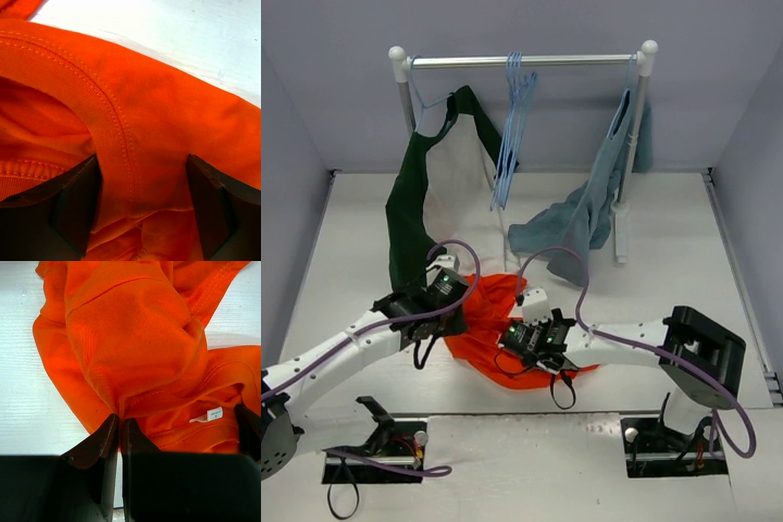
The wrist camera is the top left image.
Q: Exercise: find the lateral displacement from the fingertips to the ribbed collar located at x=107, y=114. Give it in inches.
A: left 0.8 in
